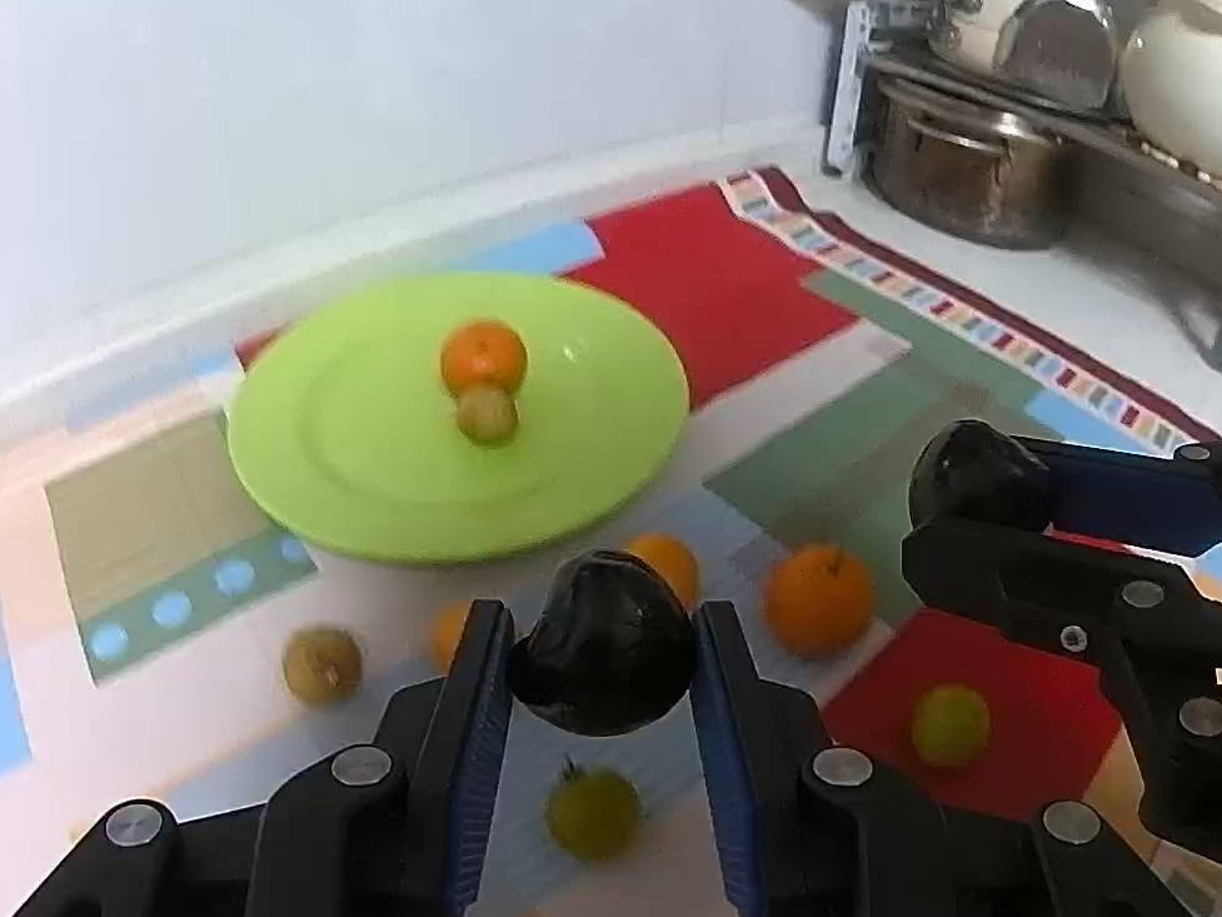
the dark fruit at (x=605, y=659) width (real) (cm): 2.5
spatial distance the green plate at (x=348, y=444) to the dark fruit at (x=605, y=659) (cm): 26.8
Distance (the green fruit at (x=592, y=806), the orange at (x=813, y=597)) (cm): 10.4
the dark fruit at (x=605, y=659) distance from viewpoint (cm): 10.5
